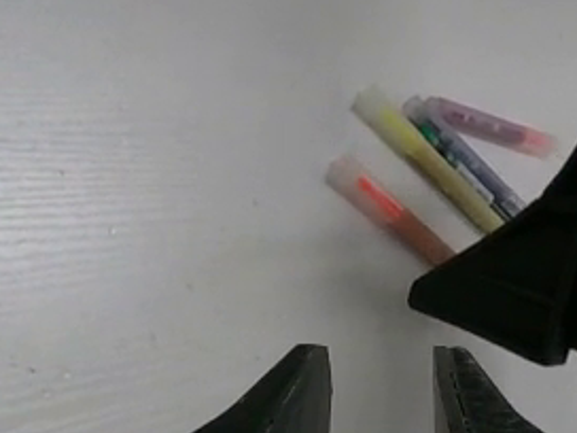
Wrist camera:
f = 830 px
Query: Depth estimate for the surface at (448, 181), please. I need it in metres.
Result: 0.418 m from the camera.
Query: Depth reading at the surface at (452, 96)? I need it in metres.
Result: It's about 0.455 m away.
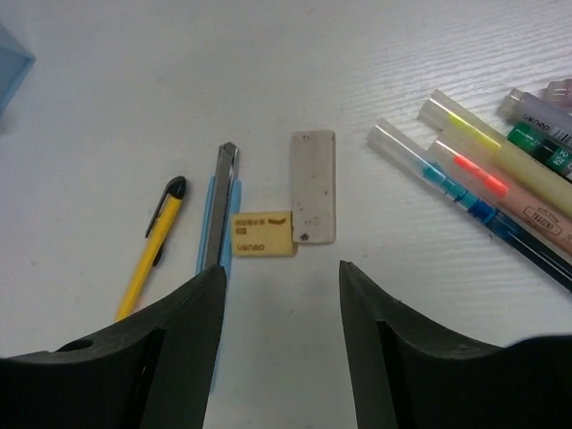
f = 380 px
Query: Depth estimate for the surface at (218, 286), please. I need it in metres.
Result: 0.130 m from the camera.
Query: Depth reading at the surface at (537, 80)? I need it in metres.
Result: It's about 0.165 m away.
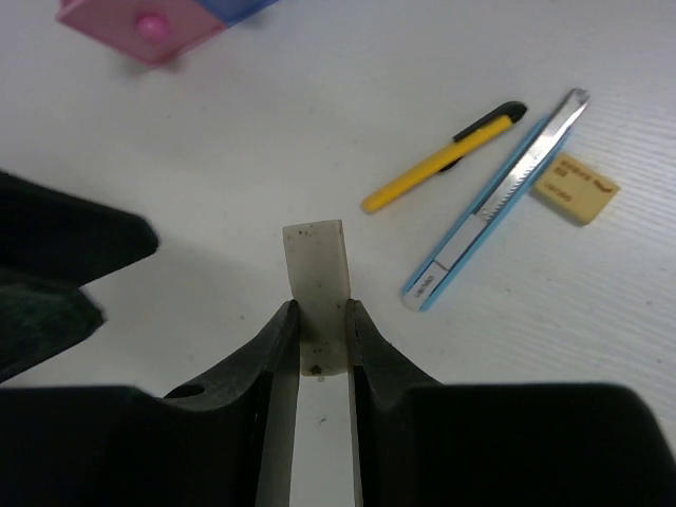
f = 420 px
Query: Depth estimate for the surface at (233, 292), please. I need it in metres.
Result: 0.295 m from the camera.
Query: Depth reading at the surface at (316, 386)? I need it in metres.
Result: It's about 0.270 m away.
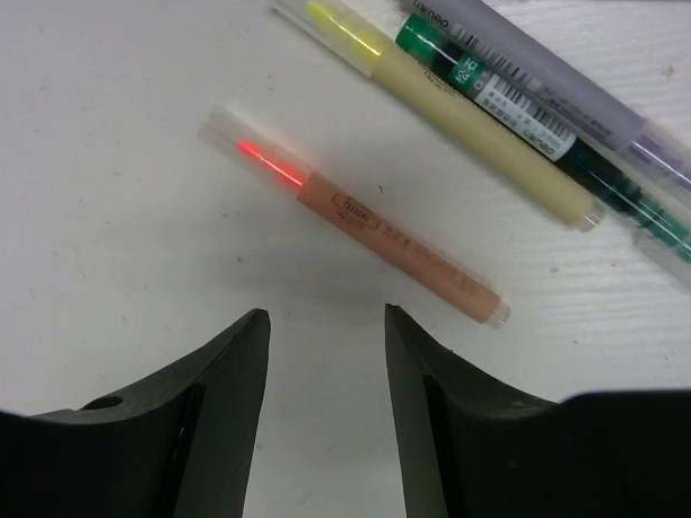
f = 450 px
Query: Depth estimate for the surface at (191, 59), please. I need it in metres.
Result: 0.146 m from the camera.
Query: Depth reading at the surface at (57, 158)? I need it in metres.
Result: It's about 0.169 m away.
